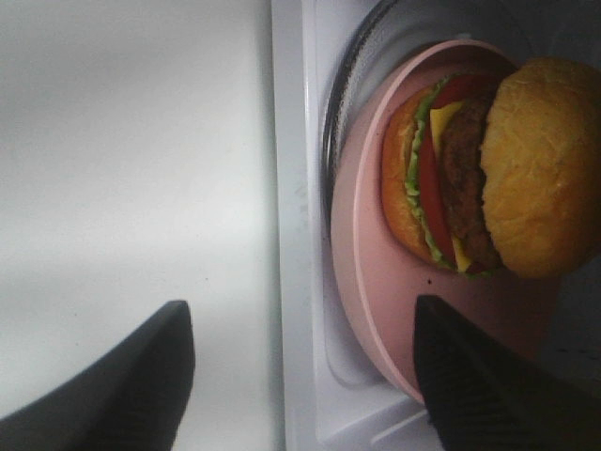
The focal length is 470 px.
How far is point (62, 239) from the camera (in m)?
0.209
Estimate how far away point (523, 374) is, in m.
0.080
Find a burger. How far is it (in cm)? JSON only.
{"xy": [491, 155], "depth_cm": 19.6}
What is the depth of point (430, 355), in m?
0.119
